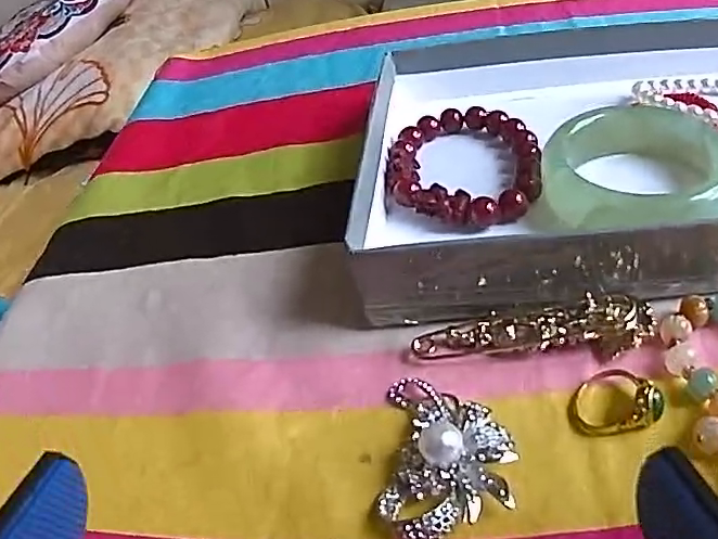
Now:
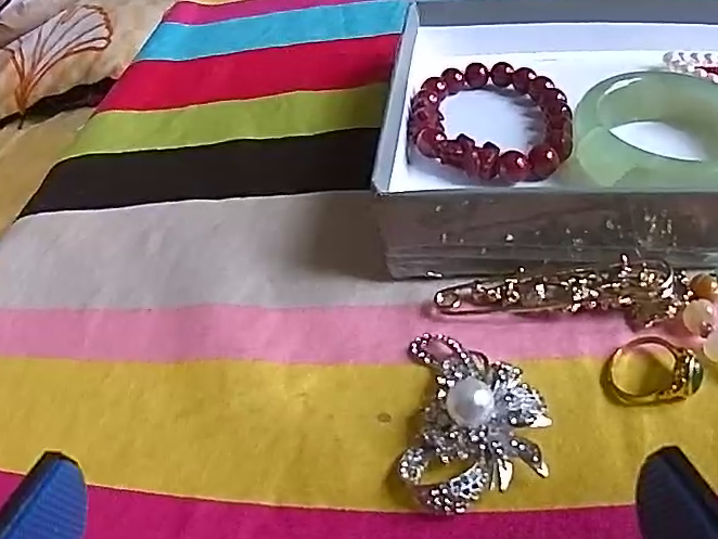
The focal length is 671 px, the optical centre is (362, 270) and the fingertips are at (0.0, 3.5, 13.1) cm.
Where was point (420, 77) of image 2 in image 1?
[397, 127]
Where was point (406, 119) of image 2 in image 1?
[382, 171]
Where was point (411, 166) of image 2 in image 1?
[389, 217]
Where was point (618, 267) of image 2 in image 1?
[584, 304]
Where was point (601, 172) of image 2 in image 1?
[567, 212]
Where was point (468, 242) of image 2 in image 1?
[442, 289]
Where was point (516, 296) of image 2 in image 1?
[488, 338]
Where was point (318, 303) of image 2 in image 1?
[306, 353]
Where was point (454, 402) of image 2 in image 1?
[425, 443]
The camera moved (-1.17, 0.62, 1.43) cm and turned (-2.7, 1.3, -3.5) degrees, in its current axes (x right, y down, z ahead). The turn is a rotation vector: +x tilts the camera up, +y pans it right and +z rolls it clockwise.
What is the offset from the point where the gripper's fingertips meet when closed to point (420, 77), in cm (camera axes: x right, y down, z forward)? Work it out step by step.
Match in image 1: (397, 127)
Lens distortion: small
Corrected for the turn = (397, 127) rotated by (2.7, -1.3, 3.5) degrees = (392, 96)
Disparity in x = 392 − 420 = -28 px
Pixels from centre = 392 − 362 = 30 px
Depth = (focal length × move right − pixels from centre × move ahead) / disparity = (671 × (-1.17) − 30 × 1.43) / (-28) = (-785.07 − 42.9) / (-28) = -827.97 / (-28) = 29.6 cm
Right of the camera ≈ 2.6 cm
Down from the camera ≈ -8.8 cm
Offset = (right, down, depth) − fingertips = (2.6, -8.8, 29.6) − (0.0, 3.5, 13.1) = (2.6, -12.3, 16.5) cm
Between the fingers? no
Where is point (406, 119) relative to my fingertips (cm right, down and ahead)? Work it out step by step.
Match in image 1: (382, 171)
Lens distortion: small
Corrected for the turn = (382, 171) rotated by (2.7, -1.3, 3.5) degrees = (374, 139)
Disparity in x = 374 − 406 = -32 px
Pixels from centre = 374 − 362 = 12 px
Depth = (focal length × move right − pixels from centre × move ahead) / disparity = (671 × (-1.17) − 12 × 1.43) / (-32) = (-785.07 − 17.16) / (-32) = -802.23 / (-32) = 25.1 cm
Right of the camera ≈ 1.7 cm
Down from the camera ≈ -5.8 cm
Offset = (right, down, depth) − fingertips = (1.7, -5.8, 25.1) − (0.0, 3.5, 13.1) = (1.7, -9.3, 12.0) cm
Between the fingers? no
